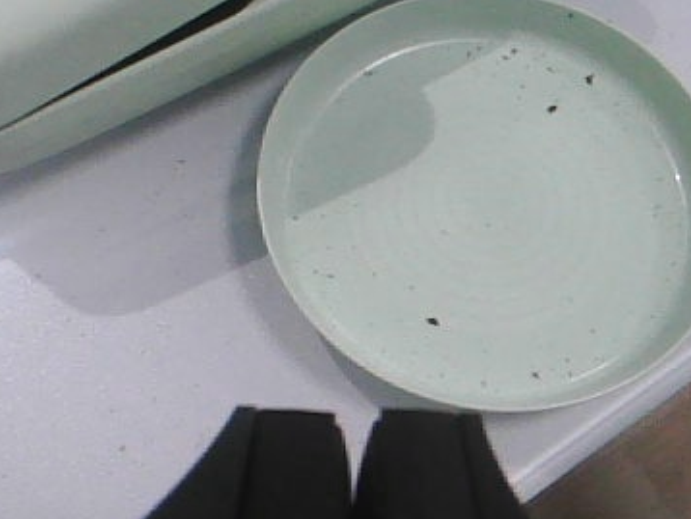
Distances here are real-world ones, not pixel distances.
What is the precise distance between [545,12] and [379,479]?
34.2 cm

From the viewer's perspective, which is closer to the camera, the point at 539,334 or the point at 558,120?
the point at 539,334

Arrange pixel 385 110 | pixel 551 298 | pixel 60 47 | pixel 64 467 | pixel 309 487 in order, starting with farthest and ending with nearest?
pixel 385 110, pixel 551 298, pixel 64 467, pixel 60 47, pixel 309 487

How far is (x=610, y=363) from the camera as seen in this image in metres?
0.355

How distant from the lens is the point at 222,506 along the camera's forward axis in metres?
0.091

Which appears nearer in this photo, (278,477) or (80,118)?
(278,477)

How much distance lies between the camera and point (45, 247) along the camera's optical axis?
1.229 feet

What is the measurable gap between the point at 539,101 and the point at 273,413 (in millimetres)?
316

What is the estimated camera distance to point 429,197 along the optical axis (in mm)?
383

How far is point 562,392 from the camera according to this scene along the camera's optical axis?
1.146 feet

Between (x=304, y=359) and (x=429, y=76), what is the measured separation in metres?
0.136

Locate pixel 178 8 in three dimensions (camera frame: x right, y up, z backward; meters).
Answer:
(-0.056, 0.085, -0.321)

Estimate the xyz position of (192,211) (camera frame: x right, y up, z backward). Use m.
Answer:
(-0.062, 0.019, -0.383)

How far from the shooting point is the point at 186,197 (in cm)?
38.5

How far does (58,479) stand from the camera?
1.113ft

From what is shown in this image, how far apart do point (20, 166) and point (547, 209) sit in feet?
0.668

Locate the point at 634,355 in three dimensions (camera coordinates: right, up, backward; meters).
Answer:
(0.108, -0.036, -0.354)

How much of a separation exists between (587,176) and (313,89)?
118mm

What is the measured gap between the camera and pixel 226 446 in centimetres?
10.3

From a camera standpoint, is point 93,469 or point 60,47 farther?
point 93,469

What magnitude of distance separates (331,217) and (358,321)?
46 mm

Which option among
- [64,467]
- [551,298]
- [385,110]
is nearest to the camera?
[64,467]

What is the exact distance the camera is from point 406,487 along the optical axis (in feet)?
0.318
